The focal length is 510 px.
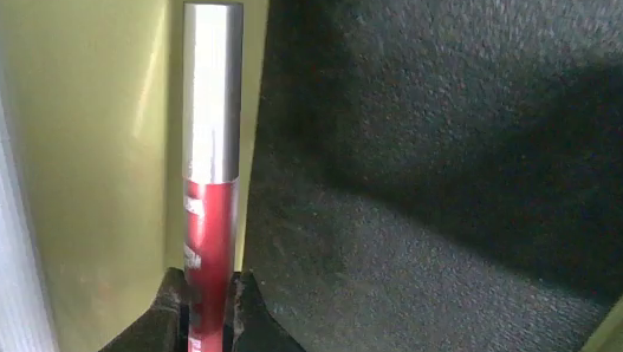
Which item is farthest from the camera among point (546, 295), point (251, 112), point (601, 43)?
point (251, 112)

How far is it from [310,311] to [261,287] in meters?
0.027

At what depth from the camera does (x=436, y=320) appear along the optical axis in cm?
18.1

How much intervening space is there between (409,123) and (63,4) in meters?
0.103

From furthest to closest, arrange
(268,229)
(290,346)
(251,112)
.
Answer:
1. (268,229)
2. (251,112)
3. (290,346)

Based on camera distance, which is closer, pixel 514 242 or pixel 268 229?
pixel 514 242

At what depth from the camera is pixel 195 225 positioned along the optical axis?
11.6 centimetres

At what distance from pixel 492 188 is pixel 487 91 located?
0.028m

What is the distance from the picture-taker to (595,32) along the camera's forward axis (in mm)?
128

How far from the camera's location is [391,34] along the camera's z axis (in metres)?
0.154

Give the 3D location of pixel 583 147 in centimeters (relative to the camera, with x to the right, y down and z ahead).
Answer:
(6.6, -0.7, 13.7)

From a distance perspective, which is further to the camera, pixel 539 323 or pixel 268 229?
pixel 268 229

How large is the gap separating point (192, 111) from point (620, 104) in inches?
3.89

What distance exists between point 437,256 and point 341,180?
0.135 ft

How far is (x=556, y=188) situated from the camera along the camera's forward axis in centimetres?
14.4

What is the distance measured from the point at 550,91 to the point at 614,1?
22mm

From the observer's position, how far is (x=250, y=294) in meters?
0.117

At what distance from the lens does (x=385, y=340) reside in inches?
7.76

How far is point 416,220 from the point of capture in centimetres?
17.2

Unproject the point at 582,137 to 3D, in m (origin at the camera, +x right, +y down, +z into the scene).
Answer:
(0.066, -0.009, 0.137)

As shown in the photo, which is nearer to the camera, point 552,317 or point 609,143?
point 609,143

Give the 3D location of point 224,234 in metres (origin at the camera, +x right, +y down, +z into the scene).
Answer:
(-0.021, 0.014, 0.118)

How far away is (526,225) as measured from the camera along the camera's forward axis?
0.152 metres
